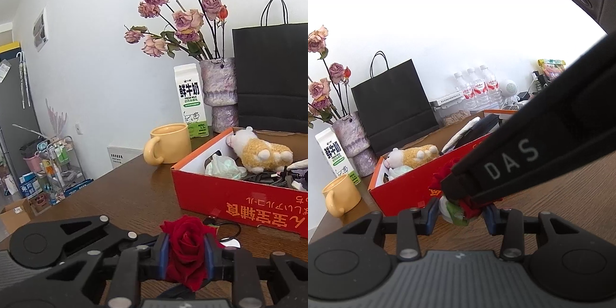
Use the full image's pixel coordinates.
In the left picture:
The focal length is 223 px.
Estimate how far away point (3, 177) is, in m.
2.586
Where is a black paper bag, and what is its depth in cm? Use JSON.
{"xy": [279, 77], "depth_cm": 49.6}
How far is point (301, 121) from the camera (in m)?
0.509
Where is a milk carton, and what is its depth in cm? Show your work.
Pixel: (190, 101)
Opposite edges: (179, 102), (203, 99)
Span in pixels = √((203 - 179)² + (102 - 99)²) = 24 px
Real span ≈ 7.1 cm
Depth = focal length · real span / span in pixels = 223 · 7.1 / 24 = 66.0 cm
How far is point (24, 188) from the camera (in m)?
2.128
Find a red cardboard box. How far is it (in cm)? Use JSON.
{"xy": [290, 218], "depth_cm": 24.6}
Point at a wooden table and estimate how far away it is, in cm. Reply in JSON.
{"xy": [126, 191], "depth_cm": 44.4}
